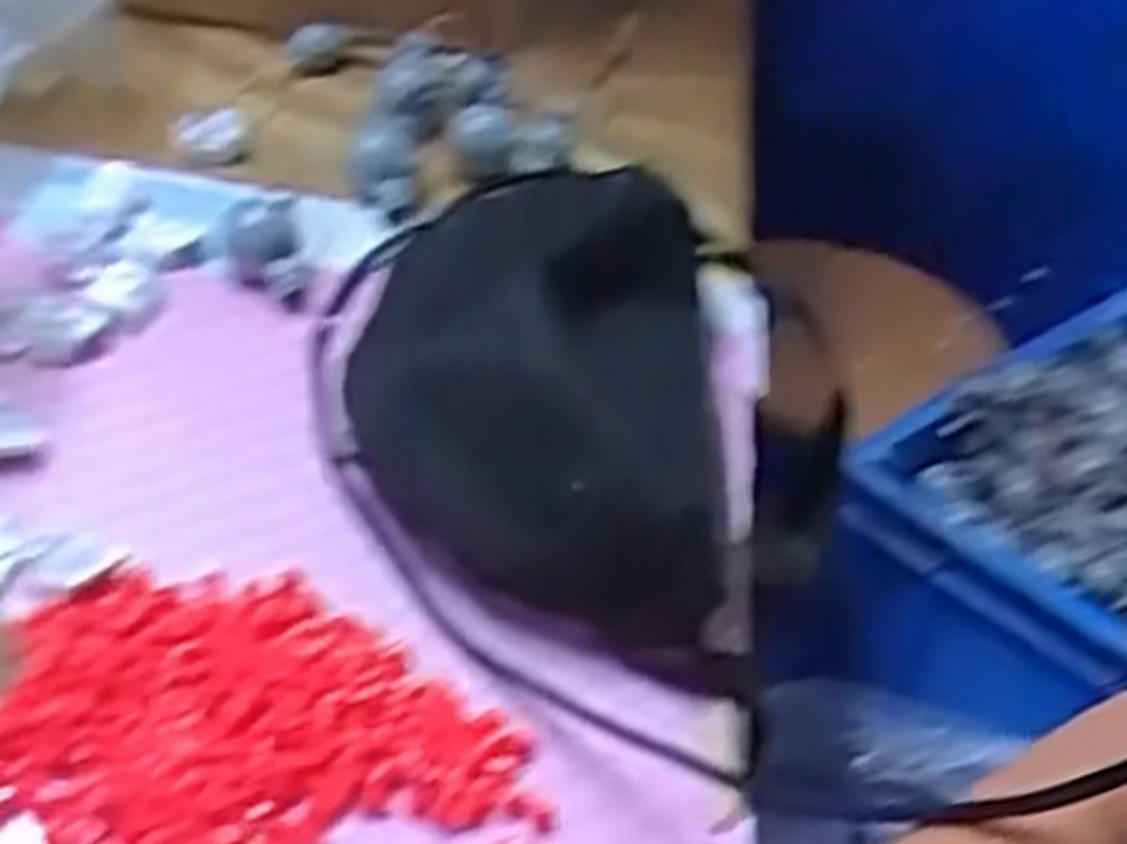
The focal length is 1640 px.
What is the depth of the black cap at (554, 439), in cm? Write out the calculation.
Opposite edges: (623, 171), (623, 645)
Real span: about 19.5 cm
Span in pixels = 645 - 171 = 474 px
Distance from the camera = focal length * real span / span in pixels = 1640 * 19.5 / 474 = 67.5 cm
